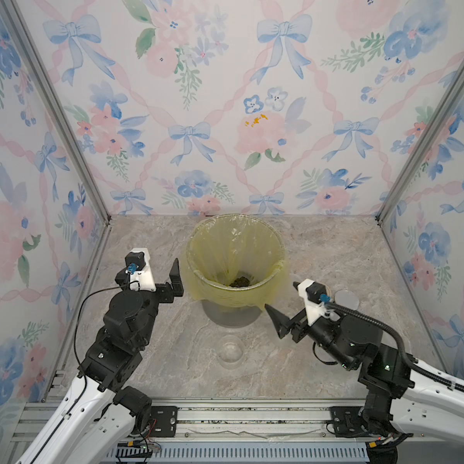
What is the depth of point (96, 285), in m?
1.033
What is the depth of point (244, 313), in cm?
95.3
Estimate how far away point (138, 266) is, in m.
0.555
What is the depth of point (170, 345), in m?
0.890
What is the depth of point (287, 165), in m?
1.083
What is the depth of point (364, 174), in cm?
111.5
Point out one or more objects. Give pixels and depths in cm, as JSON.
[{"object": "grey mesh trash bin", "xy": [231, 316], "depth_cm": 95.1}, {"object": "yellow plastic bin liner", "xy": [246, 253], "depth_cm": 89.6}]
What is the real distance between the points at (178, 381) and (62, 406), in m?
0.408
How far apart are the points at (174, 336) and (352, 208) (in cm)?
90.3
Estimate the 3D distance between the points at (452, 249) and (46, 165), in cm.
126.9
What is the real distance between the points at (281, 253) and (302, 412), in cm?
43.9
